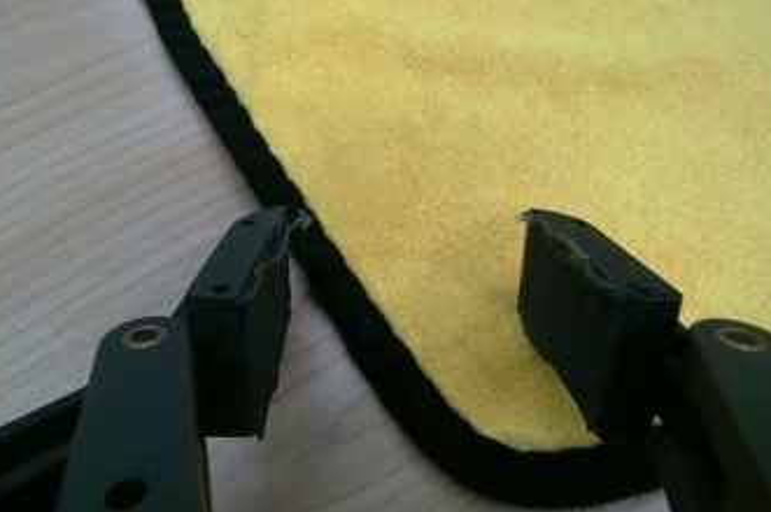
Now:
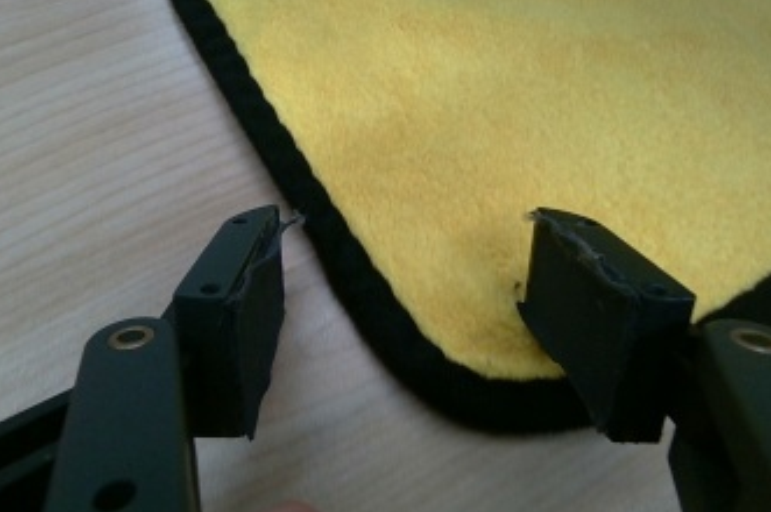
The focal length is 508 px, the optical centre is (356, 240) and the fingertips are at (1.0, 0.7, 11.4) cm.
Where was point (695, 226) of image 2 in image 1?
[724, 273]
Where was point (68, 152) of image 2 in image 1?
[72, 224]
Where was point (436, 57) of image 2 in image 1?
[445, 97]
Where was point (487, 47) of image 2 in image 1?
[498, 84]
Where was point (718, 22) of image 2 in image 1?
[735, 44]
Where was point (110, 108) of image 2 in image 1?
[112, 172]
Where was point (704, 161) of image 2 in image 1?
[730, 201]
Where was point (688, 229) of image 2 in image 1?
[717, 275]
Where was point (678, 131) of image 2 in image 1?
[701, 168]
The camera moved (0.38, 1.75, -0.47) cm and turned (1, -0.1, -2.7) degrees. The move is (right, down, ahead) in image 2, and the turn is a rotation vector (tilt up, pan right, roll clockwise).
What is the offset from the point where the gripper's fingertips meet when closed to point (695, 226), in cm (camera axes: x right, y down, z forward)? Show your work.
Match in image 1: (724, 273)
Lens distortion: small
With the camera's turn undone = (724, 273) rotated by (-1, 0.1, 2.7) degrees = (724, 299)
Disparity in y = 299 - 226 = 73 px
Pixels from centre = 299 - 240 = 59 px
Depth = (focal length * move down - pixels from centre * move ahead) / disparity = (508 * 1.75 - 59 * (-0.47)) / 73 = (889 - (-27.73)) / 73 = 916.73 / 73 = 12.6 cm
Right of the camera = (x - centre x) * depth / focal length = (695 - 356) * 12.6 / 508 = 8.4 cm
Down from the camera = (y - centre y) * depth / focal length = (226 - 240) * 12.6 / 508 = -0.3 cm
From the fingertips = (right, down, depth) - fingertips = (8.4, -0.3, 12.6) - (1.0, 0.7, 11.4) = (7.4, -1.0, 1.2) cm
Is that point where the fingertips would close? no
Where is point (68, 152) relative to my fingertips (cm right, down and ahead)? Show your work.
Match in image 1: (72, 224)
Lens distortion: small
With the camera's turn undone = (72, 224) rotated by (-1, 0.1, 2.7) degrees = (74, 220)
Disparity in y = 220 - 152 = 68 px
Pixels from centre = 220 - 240 = -20 px
Depth = (focal length * move down - pixels from centre * move ahead) / disparity = (508 * 1.75 - (-20) * (-0.47)) / 68 = (889 - 9.4) / 68 = 879.6 / 68 = 12.9 cm
Right of the camera = (x - centre x) * depth / focal length = (68 - 356) * 12.9 / 508 = -7.3 cm
Down from the camera = (y - centre y) * depth / focal length = (152 - 240) * 12.9 / 508 = -2.2 cm
From the fingertips = (right, down, depth) - fingertips = (-7.3, -2.2, 12.9) - (1.0, 0.7, 11.4) = (-8.3, -2.9, 1.5) cm
Is that point where the fingertips would close? no
